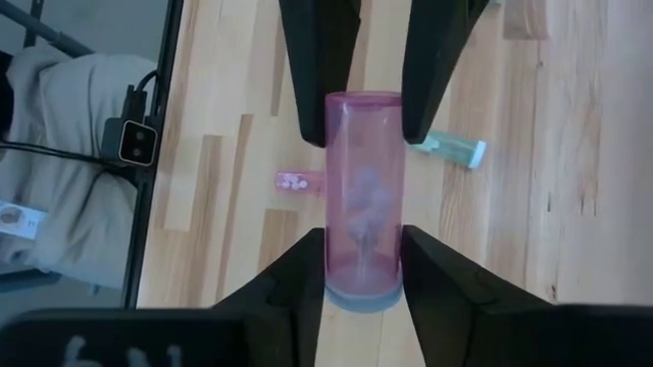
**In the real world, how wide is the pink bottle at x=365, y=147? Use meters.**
0.021 metres.

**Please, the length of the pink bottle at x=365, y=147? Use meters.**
0.061 metres.

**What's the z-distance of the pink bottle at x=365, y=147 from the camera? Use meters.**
0.087 metres.

